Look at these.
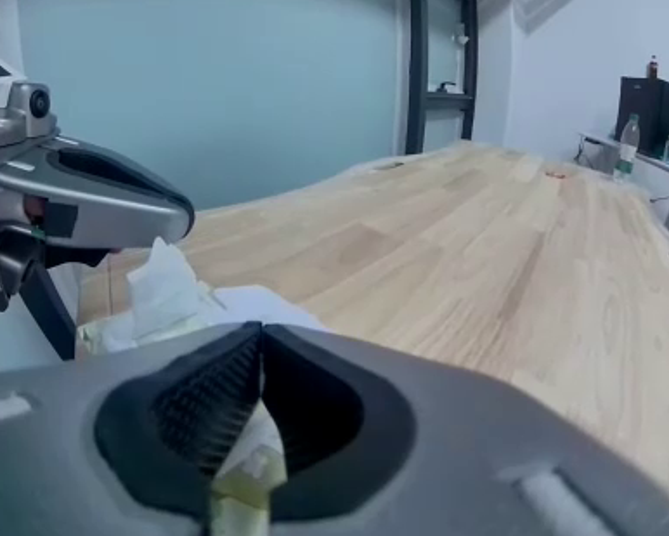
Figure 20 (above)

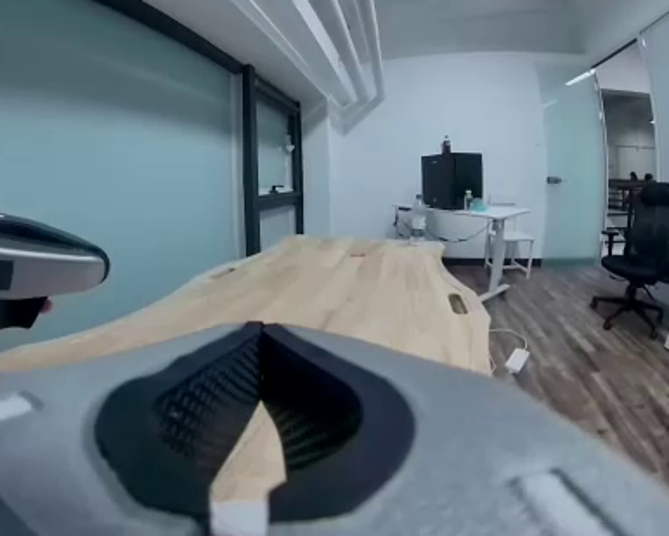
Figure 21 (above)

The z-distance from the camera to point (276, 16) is 103.5 cm.
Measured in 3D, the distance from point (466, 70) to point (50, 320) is 416.5 cm.
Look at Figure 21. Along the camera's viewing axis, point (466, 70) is 262.7 cm out.
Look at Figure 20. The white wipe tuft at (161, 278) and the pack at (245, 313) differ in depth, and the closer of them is the white wipe tuft.
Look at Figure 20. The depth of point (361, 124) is 111.1 cm.
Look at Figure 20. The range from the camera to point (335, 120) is 99.1 cm.
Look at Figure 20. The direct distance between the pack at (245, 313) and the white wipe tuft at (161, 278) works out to 7.2 cm.
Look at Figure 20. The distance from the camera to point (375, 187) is 54.8 cm.
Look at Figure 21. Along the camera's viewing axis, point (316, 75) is 178.2 cm out.
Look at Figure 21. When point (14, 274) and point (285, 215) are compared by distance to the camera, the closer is point (14, 274).
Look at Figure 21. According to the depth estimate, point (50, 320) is 54.9 cm from the camera.
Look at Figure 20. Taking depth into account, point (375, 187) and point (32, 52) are 89.3 cm apart.
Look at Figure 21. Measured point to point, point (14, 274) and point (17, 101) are 81.9 cm apart.
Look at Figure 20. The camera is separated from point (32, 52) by 20.2 cm.
